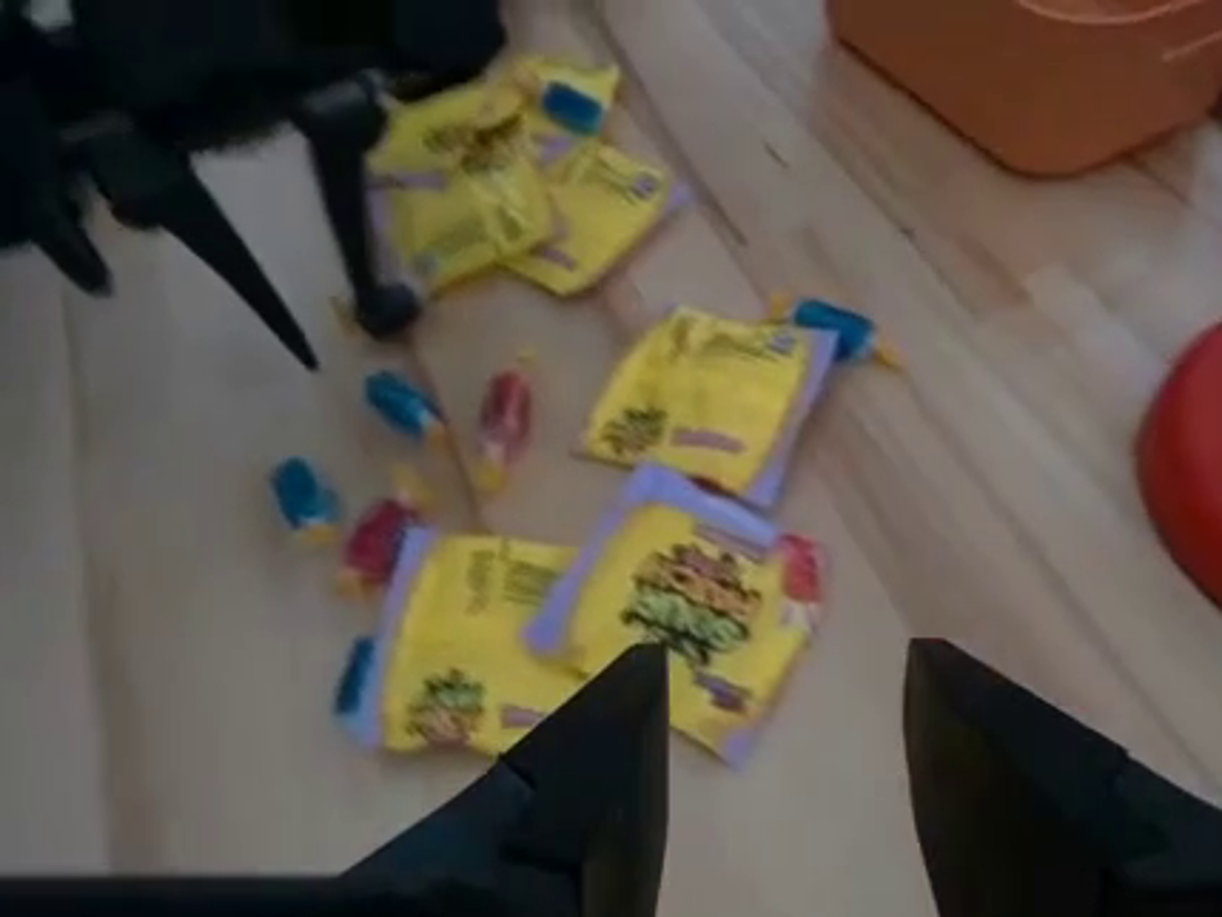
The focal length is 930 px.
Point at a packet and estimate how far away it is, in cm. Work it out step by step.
Position in the image: (690, 579)
Edges: (585, 549), (791, 664)
Apparent size = sqrt((791 - 585)**2 + (664 - 549)**2) = 236 px
True size ~ 7.5 cm
Depth = focal length * true size / apparent size = 930 * 7.5 / 236 = 29.6 cm
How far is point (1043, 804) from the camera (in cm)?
6.7
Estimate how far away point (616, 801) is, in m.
0.071
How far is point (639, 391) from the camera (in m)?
0.347
